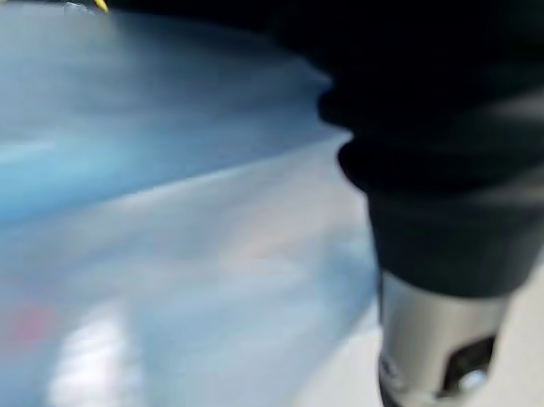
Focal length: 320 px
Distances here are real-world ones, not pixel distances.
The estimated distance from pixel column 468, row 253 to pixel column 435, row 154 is 2.5 centimeters.
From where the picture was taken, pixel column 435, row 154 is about 6.4 centimeters away.
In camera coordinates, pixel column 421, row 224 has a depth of 7.1 centimeters.
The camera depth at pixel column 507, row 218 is 6.2 centimeters.
